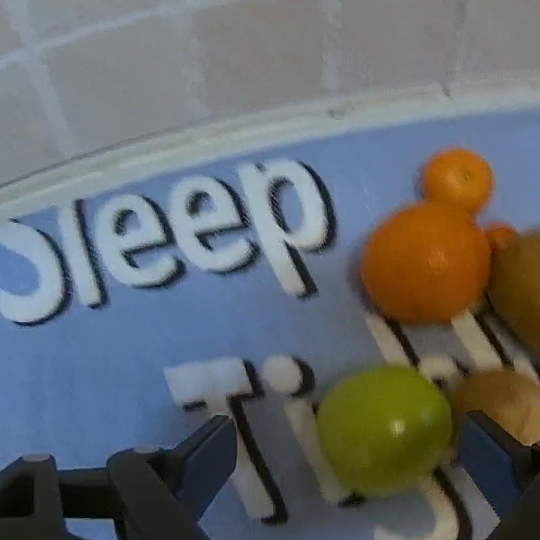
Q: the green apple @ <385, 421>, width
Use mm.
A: Approximately 49 millimetres
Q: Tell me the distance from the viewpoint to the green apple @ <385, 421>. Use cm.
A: Approximately 17.3 centimetres
